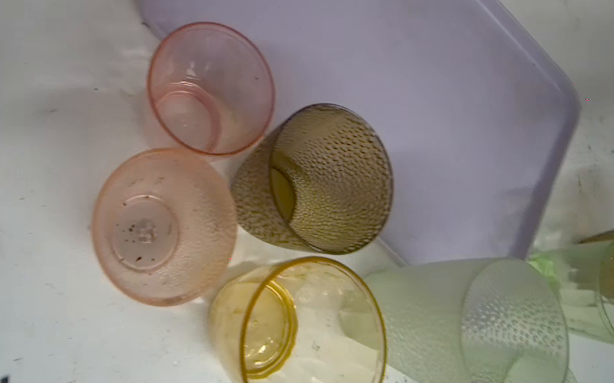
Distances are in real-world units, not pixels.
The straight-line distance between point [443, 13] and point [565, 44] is 167 millimetres.
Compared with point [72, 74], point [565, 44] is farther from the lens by 251 millimetres.
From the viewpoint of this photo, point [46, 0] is 271 millimetres away.
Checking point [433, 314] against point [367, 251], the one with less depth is point [433, 314].
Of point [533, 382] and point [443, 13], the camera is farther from point [443, 13].
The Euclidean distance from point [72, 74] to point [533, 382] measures 321 millimetres.
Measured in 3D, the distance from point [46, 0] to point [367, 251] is 290 millimetres.
